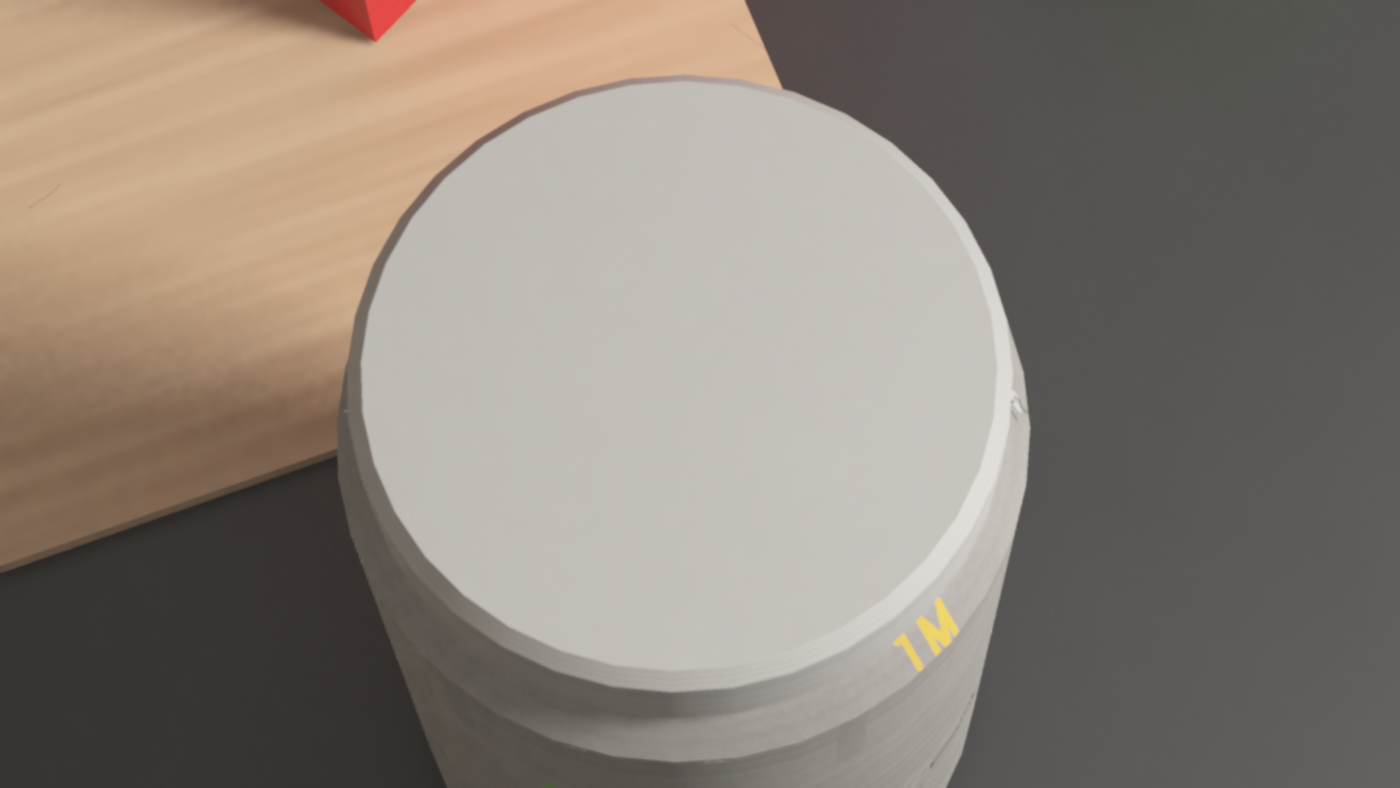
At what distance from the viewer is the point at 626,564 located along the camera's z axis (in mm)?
361

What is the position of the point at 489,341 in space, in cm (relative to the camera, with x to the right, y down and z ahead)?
(-2.5, -0.6, 37.2)

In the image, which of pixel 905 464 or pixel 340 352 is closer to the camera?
pixel 905 464

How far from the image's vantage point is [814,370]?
14.55 inches

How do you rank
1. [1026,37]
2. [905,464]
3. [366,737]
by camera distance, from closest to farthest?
[905,464], [366,737], [1026,37]

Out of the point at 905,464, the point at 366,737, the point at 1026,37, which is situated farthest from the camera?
the point at 1026,37

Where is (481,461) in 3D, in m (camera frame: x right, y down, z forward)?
(-0.026, 0.008, 0.366)

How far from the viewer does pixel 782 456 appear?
1.199ft

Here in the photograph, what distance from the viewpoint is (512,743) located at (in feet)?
1.266

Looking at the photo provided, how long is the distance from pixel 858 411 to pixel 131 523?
0.172 m

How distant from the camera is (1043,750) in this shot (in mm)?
482

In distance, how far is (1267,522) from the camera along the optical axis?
1.625 ft

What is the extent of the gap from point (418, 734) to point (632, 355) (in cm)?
13.3

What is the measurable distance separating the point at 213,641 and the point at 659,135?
150 mm

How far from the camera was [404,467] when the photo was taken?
14.40 inches

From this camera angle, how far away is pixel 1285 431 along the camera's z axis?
0.501 m

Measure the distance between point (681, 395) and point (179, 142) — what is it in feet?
0.592

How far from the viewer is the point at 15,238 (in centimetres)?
51.5

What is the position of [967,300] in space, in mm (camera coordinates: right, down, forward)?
(32, -11, 373)

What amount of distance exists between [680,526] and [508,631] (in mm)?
24

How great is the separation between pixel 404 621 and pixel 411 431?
26 mm

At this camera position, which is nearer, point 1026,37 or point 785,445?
point 785,445
